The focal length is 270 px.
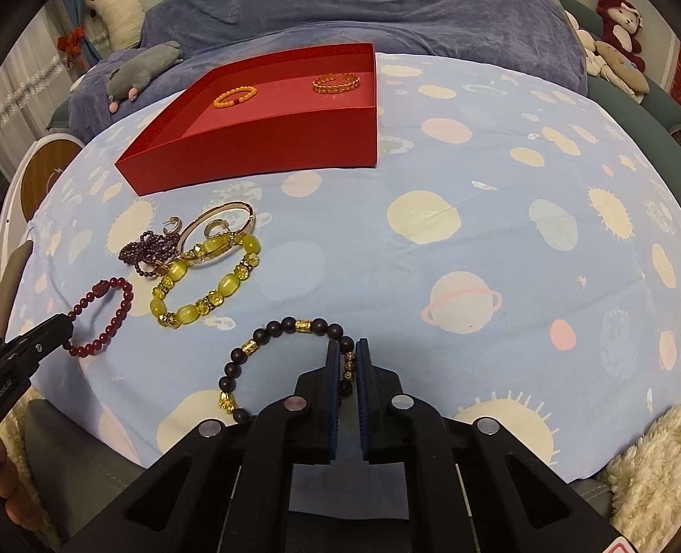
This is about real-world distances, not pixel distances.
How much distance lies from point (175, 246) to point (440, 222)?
0.178 metres

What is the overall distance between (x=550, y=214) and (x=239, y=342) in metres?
0.222

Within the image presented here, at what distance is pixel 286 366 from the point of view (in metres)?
0.127

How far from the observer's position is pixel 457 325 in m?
0.127

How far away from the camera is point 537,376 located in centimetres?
10.6

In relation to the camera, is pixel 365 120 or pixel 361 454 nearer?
pixel 361 454

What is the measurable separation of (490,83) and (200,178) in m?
0.404

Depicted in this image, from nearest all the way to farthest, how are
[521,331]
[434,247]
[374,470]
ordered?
[374,470]
[521,331]
[434,247]

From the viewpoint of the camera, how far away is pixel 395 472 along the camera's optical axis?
9.6cm

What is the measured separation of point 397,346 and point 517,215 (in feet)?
0.408

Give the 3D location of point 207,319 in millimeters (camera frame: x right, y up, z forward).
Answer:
(-76, -24, 144)

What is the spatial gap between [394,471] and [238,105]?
39.9 centimetres

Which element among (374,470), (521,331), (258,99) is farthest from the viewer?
(258,99)

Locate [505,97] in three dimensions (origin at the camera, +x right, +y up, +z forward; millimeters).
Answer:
(220, 244, 263)

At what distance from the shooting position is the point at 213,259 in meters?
0.165

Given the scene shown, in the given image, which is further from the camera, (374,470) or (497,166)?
(497,166)

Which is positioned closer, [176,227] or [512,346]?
[512,346]

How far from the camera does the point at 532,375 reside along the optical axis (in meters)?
0.106

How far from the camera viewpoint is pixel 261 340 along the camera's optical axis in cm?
13.2

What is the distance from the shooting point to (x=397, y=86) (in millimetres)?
275

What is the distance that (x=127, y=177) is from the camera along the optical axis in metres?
0.195

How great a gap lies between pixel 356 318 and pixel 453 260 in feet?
0.209

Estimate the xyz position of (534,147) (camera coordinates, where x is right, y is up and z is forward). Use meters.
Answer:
(0.189, 0.128, 0.198)
